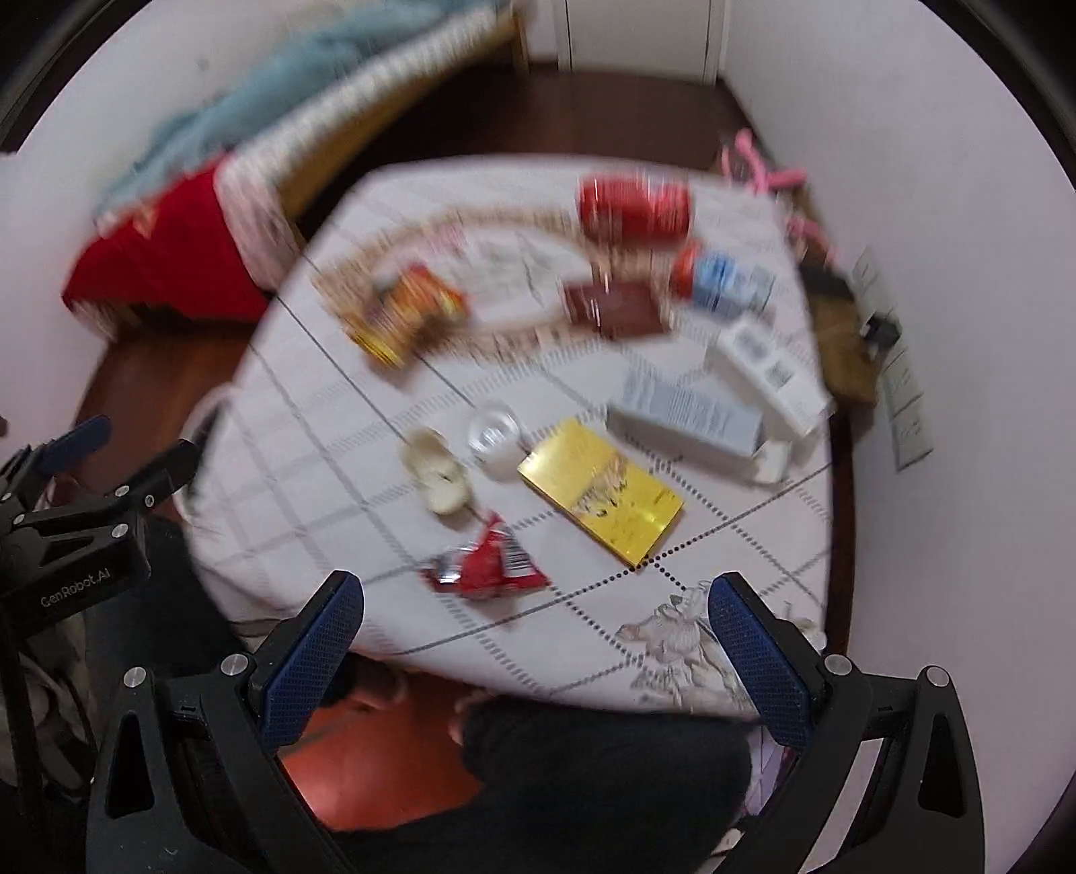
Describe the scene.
A table with a patterned white cloth holds scattered wrappers, boxes and containers. Black gripper jaws with blue pads reach in at the bottom, and a person's dark-clothed legs are visible below. Behind the table are a bed, a dark floor and a white door.
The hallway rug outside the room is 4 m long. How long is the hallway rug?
4 m
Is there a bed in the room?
Yes, there is a bed in the background.
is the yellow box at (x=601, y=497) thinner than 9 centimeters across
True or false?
True.
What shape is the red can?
The red can is a cylinder.
